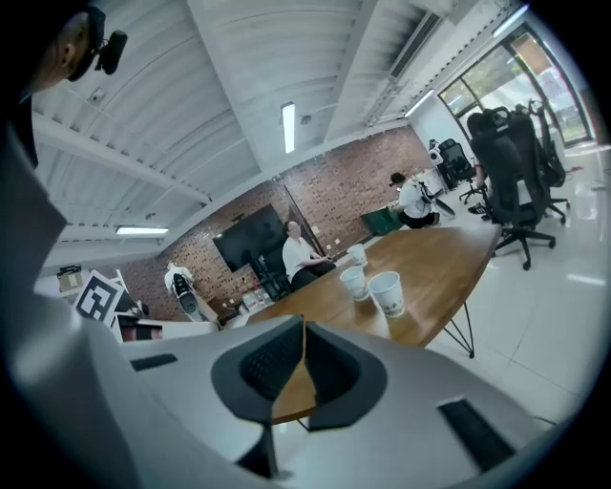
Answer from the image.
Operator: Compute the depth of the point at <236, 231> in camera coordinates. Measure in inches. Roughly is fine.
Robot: About 93 in.
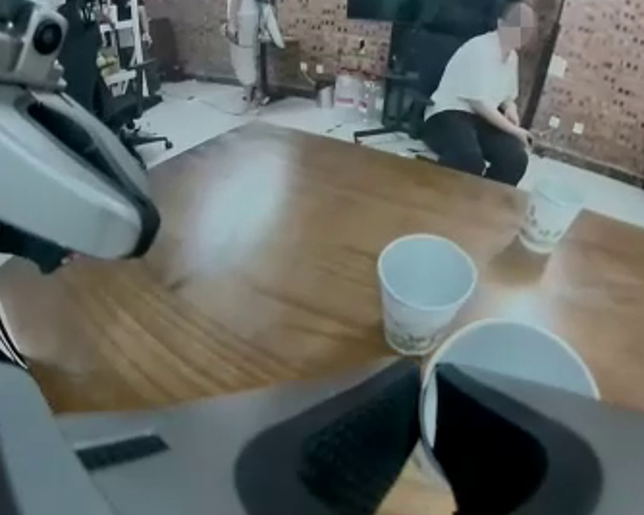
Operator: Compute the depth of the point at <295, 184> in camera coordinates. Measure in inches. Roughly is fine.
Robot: About 18 in.
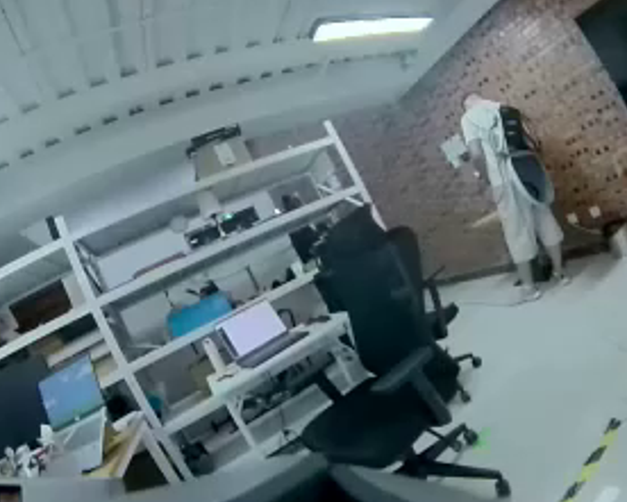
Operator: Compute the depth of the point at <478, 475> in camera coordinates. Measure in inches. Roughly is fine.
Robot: About 40 in.
